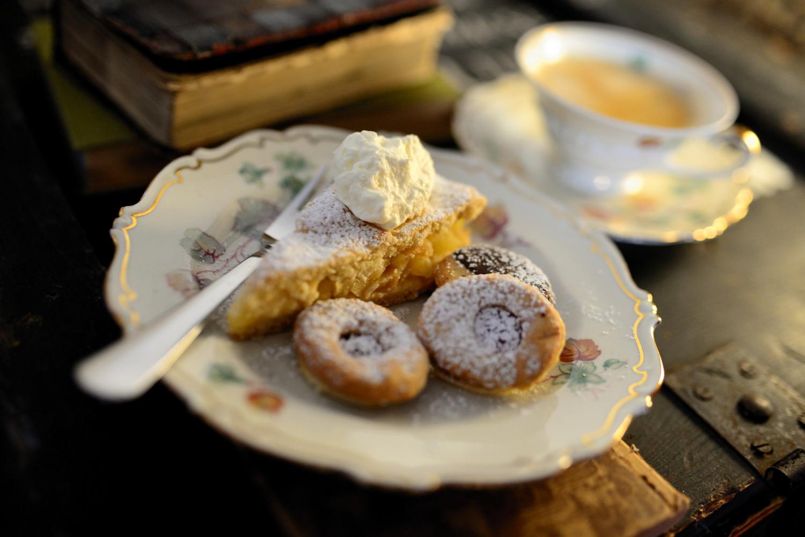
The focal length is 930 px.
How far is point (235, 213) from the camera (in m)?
0.34
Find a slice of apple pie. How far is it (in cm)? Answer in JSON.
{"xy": [352, 259], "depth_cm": 31.8}
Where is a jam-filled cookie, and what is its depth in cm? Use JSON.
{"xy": [490, 332], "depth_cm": 30.8}
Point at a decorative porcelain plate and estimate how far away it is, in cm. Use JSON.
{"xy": [444, 416], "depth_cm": 29.0}
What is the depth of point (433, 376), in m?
0.30
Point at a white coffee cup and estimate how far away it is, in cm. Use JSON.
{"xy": [615, 138], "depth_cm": 41.5}
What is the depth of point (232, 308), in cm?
29.4
